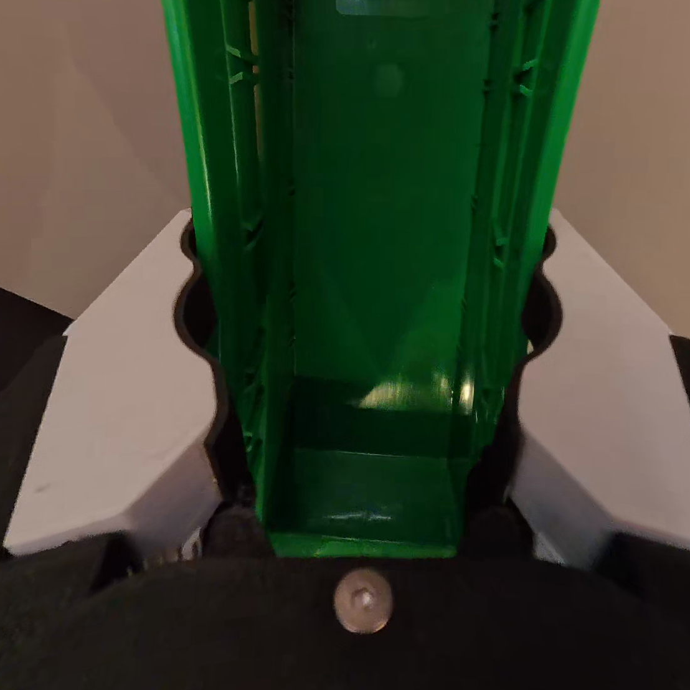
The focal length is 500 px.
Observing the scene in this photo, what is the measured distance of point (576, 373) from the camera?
0.264 feet

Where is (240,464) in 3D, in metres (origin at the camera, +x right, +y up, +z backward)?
(-0.016, -0.018, -0.085)

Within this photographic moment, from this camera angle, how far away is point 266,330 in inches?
6.92

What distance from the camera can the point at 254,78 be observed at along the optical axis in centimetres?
13.3

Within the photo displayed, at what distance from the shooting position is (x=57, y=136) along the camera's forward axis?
310mm

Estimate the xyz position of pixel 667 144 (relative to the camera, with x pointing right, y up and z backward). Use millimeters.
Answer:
(190, 118, -269)

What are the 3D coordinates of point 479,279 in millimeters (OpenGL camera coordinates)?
(49, 25, -177)

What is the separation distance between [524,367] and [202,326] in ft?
0.21

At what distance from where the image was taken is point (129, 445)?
0.241 feet

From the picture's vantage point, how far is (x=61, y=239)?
1.132 feet

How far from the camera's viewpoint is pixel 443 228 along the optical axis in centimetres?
19.6

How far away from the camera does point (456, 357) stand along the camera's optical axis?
0.727 ft

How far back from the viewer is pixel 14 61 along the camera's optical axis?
290 mm
